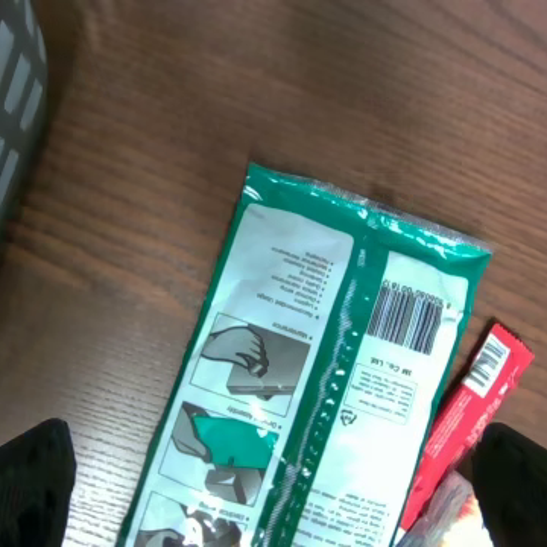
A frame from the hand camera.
### If the barcode at 407,313 were dragged vertically to the bottom of the photo, would the bottom-left quarter contain it?
No

### Would rotating the camera to the right push the barcode at 407,313 further from the centre of view?
No

